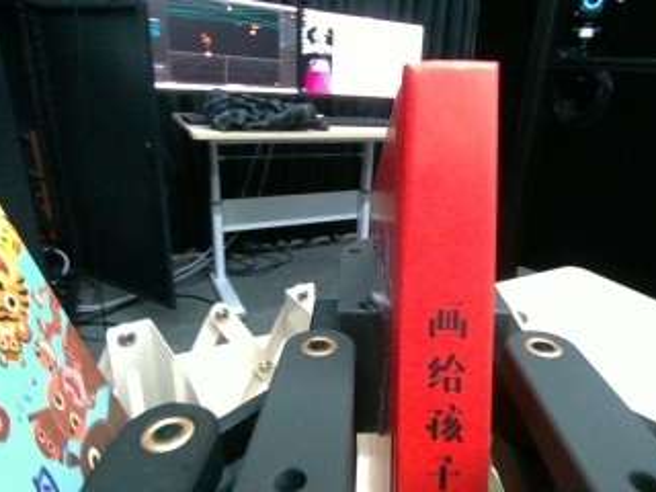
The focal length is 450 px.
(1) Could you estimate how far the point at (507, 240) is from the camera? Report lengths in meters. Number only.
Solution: 1.793
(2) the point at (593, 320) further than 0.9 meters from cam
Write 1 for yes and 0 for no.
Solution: 0
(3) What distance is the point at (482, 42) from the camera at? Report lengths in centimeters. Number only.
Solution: 149.3
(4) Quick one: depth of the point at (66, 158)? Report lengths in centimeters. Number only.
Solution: 179.3
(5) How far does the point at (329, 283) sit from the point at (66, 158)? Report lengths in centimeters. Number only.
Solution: 121.4
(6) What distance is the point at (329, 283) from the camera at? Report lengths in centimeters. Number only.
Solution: 221.5
